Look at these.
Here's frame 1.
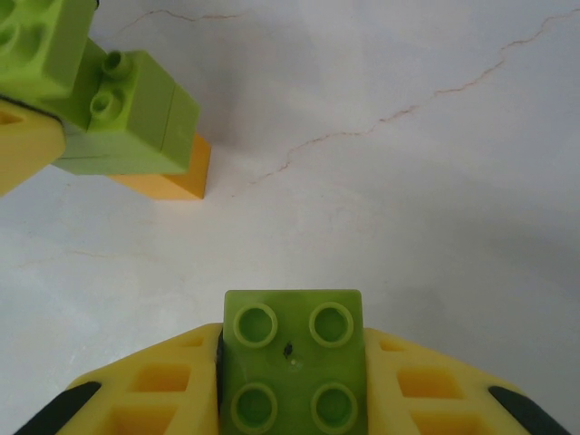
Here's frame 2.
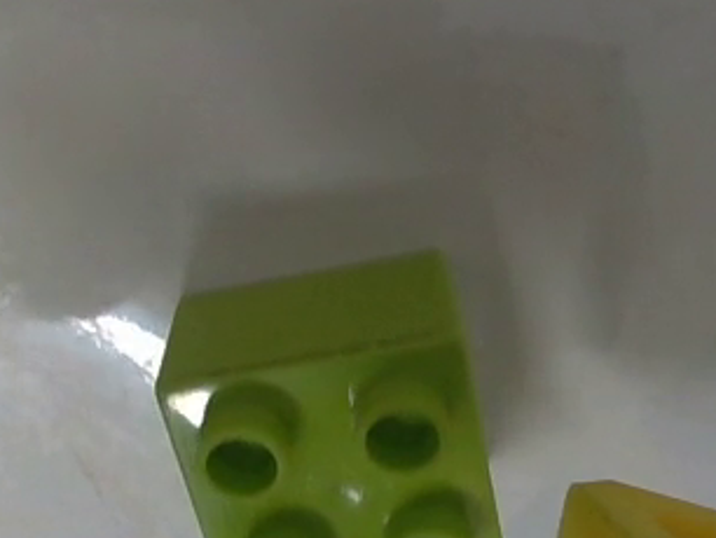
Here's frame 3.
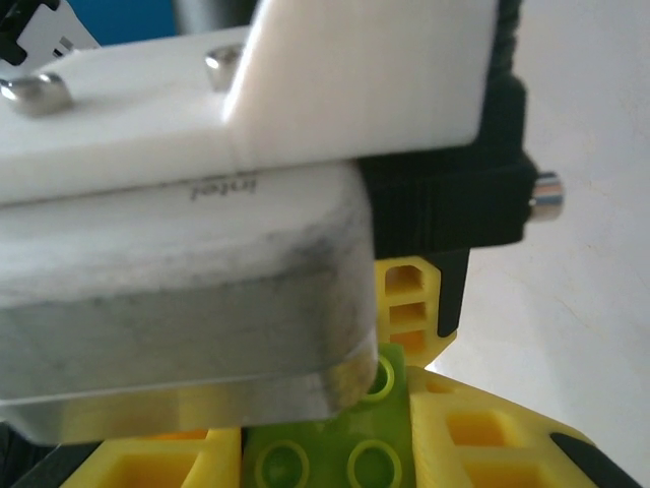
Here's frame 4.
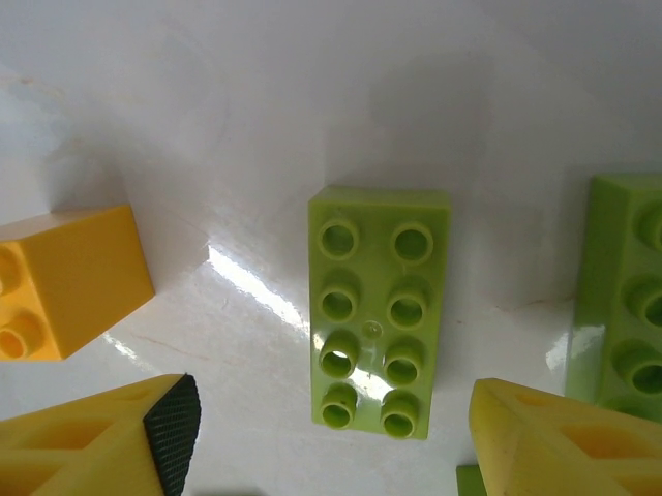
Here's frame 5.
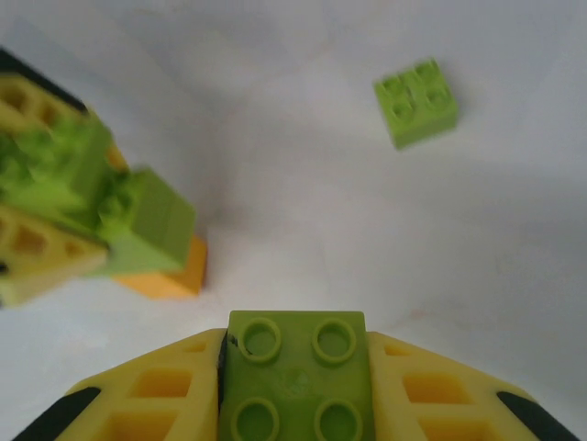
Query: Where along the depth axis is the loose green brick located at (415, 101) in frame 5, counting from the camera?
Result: I'd say 17.2 centimeters.
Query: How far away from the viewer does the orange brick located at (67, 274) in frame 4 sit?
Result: Roughly 10.2 centimeters from the viewpoint.
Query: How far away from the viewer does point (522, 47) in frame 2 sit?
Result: Roughly 9.8 centimeters from the viewpoint.
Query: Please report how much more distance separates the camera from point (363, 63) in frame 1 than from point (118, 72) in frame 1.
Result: Close to 6.2 centimeters.
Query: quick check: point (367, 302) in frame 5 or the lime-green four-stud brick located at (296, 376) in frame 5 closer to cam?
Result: The lime-green four-stud brick located at (296, 376) in frame 5 is the nearer one.
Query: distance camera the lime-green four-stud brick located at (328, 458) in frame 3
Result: I'd say 7.5 centimeters.
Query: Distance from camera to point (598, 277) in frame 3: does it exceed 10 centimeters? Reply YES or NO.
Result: YES
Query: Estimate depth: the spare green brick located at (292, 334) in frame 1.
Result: About 7.8 centimeters from the camera.
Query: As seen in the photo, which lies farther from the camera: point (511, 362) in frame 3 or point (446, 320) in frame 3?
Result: I'd go with point (511, 362) in frame 3.
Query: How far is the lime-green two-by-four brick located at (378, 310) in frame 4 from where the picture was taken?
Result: Somewhere near 9.7 centimeters.
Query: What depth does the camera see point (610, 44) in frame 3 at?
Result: Somewhere near 33.6 centimeters.
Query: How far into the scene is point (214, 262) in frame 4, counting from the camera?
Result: 12.4 centimeters, roughly.
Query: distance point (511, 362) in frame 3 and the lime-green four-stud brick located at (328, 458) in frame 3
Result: 25.5 centimeters
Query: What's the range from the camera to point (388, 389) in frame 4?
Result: It's roughly 10.5 centimeters from the lens.
